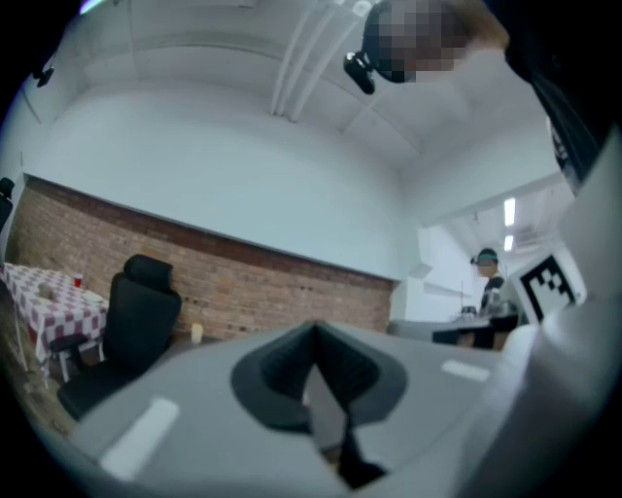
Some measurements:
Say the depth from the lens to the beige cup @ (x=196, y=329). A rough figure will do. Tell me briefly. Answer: Roughly 606 mm.
